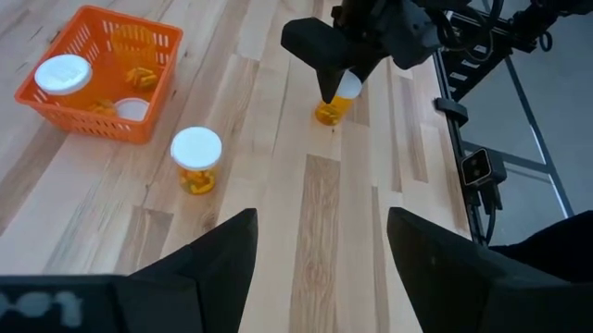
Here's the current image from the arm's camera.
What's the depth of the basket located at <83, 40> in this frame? approximately 33.9 cm
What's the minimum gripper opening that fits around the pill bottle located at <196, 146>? approximately 3.9 cm
